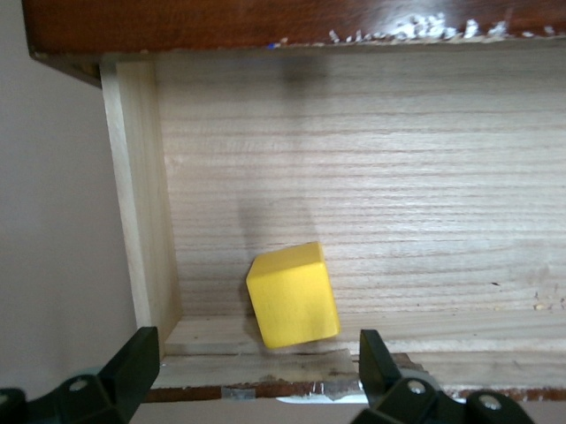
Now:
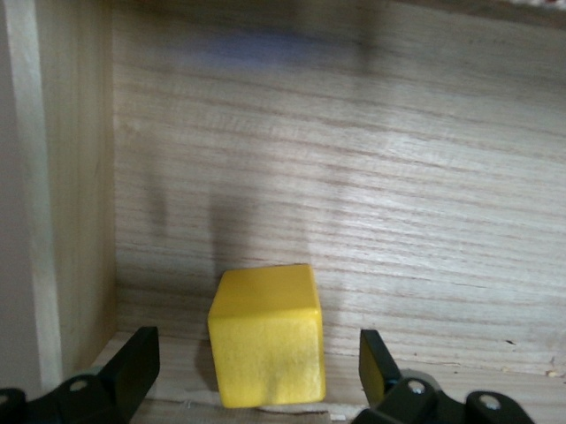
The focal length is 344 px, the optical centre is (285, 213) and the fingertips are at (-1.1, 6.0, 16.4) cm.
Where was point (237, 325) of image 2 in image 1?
[267, 282]
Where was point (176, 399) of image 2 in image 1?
[232, 352]
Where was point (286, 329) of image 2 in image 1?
[302, 281]
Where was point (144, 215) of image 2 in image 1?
[192, 223]
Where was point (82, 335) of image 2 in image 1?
[161, 311]
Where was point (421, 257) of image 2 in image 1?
[404, 223]
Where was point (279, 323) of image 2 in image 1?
[296, 277]
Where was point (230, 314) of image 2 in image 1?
[261, 273]
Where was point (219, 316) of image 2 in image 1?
[254, 276]
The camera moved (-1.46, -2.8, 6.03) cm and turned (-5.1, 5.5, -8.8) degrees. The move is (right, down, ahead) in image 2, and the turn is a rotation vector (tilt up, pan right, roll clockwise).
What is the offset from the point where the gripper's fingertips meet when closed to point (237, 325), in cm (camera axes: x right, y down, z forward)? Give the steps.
Same point in image 1: (267, 282)
Lens distortion: small
With the camera's turn undone = (267, 282) rotated by (5.1, -5.5, 8.8) degrees = (226, 245)
Shift in y = 245 − 325 = -80 px
Pixels from centre = 245 − 213 = 32 px
Depth = (focal length × move down − pixels from centre × move ahead) ÷ shift = (344 × (-2.8) − 32 × 6.03) ÷ (-80) = (-963.2 − 192.96) ÷ (-80) = -1156.16 ÷ (-80) = 14.5 cm
Right of the camera = (x − centre x) × depth ÷ focal length = (237 − 285) × 14.5 ÷ 344 = -2.0 cm
Down from the camera = (y − centre y) × depth ÷ focal length = (325 − 213) × 14.5 ÷ 344 = 4.7 cm
From the fingertips = (right, down, depth) − fingertips = (-2.0, 4.7, 14.5) − (-1.1, 6.0, 16.4) = (-0.9, -1.3, -1.9) cm
Between the fingers? maybe
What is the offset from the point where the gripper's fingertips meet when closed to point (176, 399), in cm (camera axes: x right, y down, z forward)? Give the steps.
Same point in image 1: (232, 352)
Lens distortion: small
With the camera's turn undone = (232, 352) rotated by (5.1, -5.5, 8.8) degrees = (181, 308)
Shift in y = 308 − 399 = -91 px
Pixels from centre = 308 − 213 = 95 px
Depth = (focal length × move down − pixels from centre × move ahead) ÷ shift = (344 × (-2.8) − 95 × 6.03) ÷ (-91) = (-963.2 − 572.85) ÷ (-91) = -1536.05 ÷ (-91) = 16.9 cm
Right of the camera ≈ -5.4 cm
Down from the camera ≈ 9.3 cm
From the fingertips = (right, down, depth) − fingertips = (-5.4, 9.3, 16.9) − (-1.1, 6.0, 16.4) = (-4.3, 3.3, 0.5) cm
Between the fingers? no
